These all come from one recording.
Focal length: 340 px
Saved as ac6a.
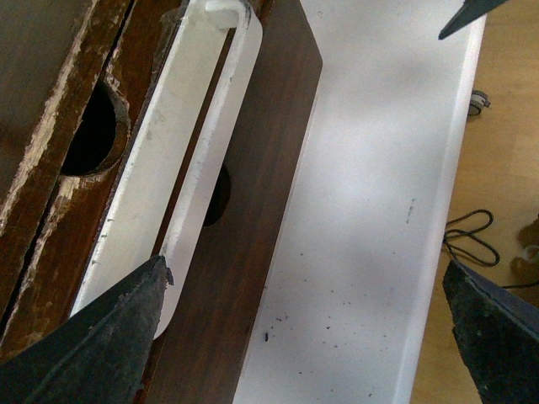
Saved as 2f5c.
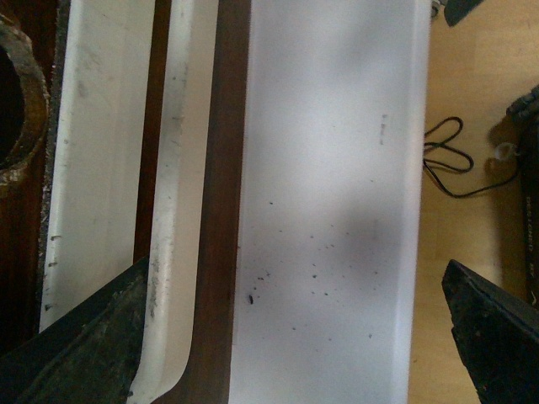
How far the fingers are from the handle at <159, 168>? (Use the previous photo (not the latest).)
Approximately 8.6 cm.

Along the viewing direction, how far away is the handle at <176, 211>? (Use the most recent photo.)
Approximately 8.8 cm.

